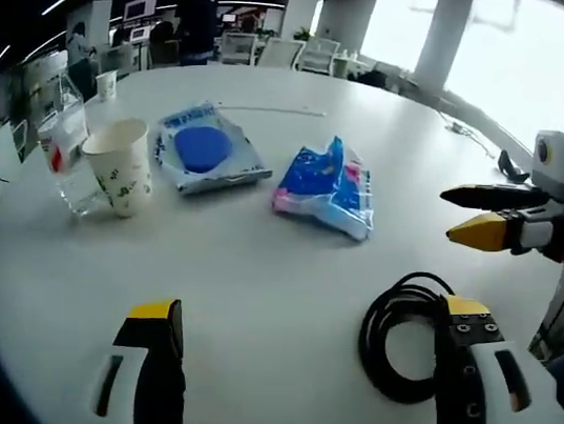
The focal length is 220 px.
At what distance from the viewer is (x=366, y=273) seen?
0.624 ft

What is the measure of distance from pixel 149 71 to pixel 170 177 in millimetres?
876

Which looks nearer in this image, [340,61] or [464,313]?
[464,313]

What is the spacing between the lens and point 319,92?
61.8cm

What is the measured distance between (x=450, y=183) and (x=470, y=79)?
242.0cm

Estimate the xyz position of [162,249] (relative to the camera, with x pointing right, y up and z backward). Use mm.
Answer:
(-108, -34, -176)

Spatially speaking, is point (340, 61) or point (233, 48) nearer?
point (233, 48)

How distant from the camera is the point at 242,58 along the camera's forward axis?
2.383m

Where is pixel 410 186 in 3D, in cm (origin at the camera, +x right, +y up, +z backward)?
(20.2, 3.9, -30.9)

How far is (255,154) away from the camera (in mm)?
276

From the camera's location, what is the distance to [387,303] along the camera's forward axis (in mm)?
163

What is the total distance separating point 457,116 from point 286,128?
2325 millimetres

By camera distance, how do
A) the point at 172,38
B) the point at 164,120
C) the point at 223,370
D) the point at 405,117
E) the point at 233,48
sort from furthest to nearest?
the point at 233,48 → the point at 172,38 → the point at 405,117 → the point at 164,120 → the point at 223,370

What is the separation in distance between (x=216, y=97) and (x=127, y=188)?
38.6 centimetres

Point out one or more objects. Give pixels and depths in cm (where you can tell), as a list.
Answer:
- white table (259, 263): 18.4 cm
- blue disc (201, 147): 27.6 cm
- blue tissue pack (327, 185)
- clear bottle (64, 147)
- coiled black cable (404, 352)
- paper cup (122, 165): 15.1 cm

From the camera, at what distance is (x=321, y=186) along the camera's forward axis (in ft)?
0.788

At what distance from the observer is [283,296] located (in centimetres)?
16.6

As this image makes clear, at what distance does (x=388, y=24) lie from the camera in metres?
2.444
